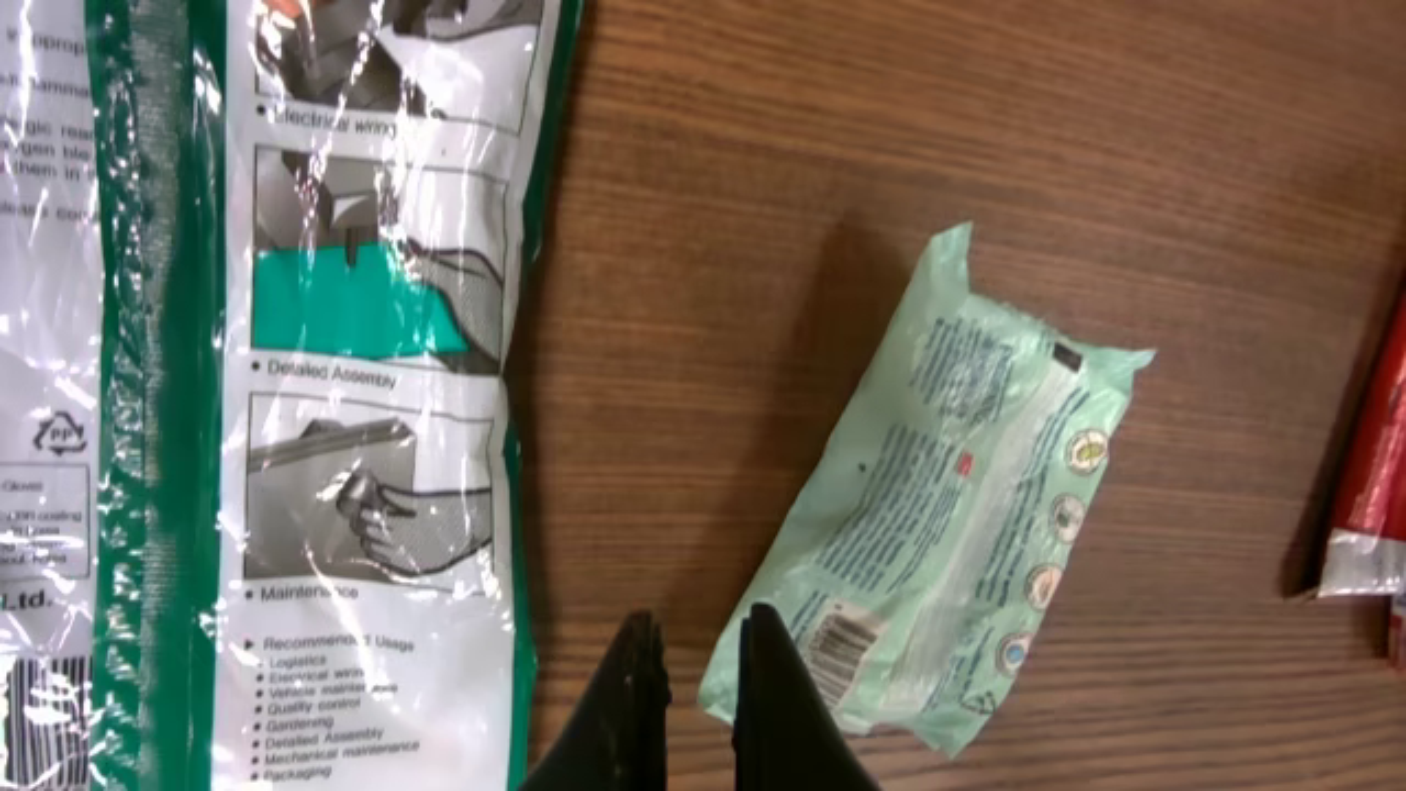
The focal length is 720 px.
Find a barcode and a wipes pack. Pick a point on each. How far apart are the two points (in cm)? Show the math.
Barcode: pixel (842, 640), depth: about 17.2 cm
Wipes pack: pixel (910, 572), depth: about 17.0 cm
Gap across the image: about 2.3 cm
Depth gap = 17.2 - 17.0 = 0.2 cm
Distance = sqrt(gap across the image^2 + depth gap^2) = sqrt(2.3^2 + 0.2^2) = 2.3 cm
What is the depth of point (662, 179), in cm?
16.3
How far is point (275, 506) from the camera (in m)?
0.14
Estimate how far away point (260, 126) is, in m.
0.13
